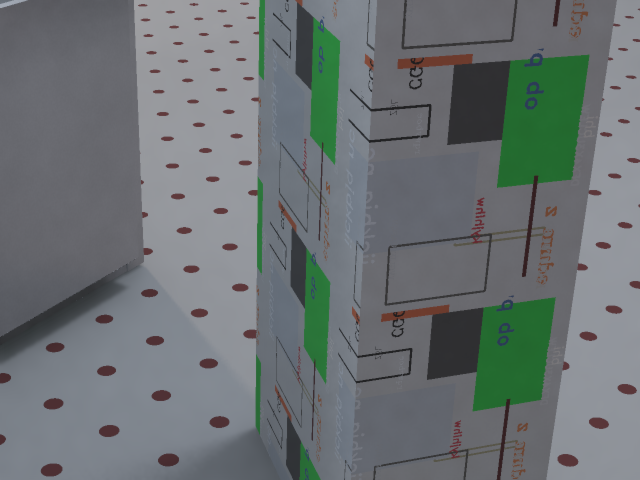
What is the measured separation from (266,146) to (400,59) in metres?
0.102

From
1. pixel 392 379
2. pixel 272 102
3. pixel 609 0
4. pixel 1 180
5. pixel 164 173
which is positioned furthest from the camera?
pixel 164 173

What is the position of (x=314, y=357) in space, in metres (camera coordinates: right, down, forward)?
(-0.002, 0.034, 0.339)

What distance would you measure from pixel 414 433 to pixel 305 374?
4.5cm

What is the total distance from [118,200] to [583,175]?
23.5 cm

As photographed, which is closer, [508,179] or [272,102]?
[508,179]

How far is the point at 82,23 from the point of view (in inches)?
17.12

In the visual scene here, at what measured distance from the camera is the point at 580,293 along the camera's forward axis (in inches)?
20.36

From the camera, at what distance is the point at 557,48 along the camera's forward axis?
11.00 inches

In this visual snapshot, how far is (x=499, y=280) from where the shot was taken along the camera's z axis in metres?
0.304

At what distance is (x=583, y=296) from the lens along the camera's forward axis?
0.515 m

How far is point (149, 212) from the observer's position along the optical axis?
22.68 inches

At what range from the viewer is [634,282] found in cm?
52.8

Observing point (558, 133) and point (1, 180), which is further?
point (1, 180)

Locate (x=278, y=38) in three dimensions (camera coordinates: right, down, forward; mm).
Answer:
(-12, -57, 337)

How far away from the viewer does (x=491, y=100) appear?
28.0 cm

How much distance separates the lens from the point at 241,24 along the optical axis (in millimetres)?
864

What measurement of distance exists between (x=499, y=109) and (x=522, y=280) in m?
0.050

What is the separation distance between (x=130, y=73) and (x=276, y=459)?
0.167 meters

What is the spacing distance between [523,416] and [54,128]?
0.209 m

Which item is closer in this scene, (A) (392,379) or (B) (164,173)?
(A) (392,379)

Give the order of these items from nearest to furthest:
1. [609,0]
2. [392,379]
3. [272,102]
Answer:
1. [609,0]
2. [392,379]
3. [272,102]

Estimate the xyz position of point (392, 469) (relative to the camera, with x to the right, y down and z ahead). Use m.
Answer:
(0.020, 0.062, 0.321)
